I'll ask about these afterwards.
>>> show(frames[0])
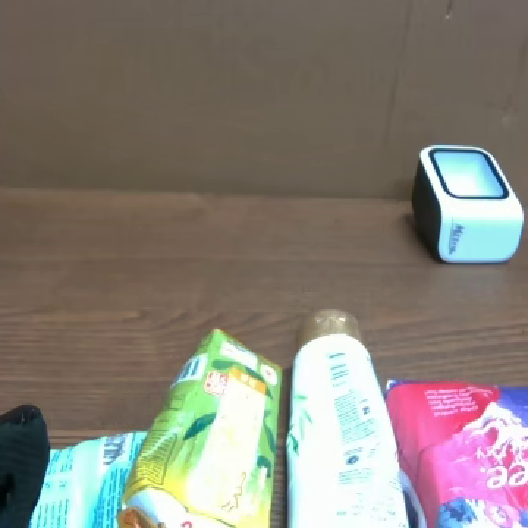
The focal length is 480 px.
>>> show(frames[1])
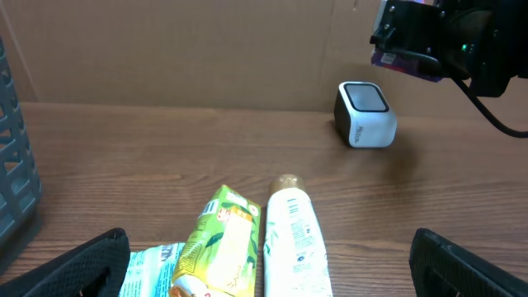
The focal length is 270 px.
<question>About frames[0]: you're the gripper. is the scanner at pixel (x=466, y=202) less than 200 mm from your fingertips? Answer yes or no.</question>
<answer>No</answer>
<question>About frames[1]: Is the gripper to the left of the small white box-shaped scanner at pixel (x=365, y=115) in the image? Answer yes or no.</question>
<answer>Yes</answer>
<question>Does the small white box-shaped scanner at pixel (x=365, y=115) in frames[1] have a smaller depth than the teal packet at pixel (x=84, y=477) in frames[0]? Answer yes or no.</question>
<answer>No</answer>
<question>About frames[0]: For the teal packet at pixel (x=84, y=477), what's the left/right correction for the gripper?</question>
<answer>102 mm to the left</answer>
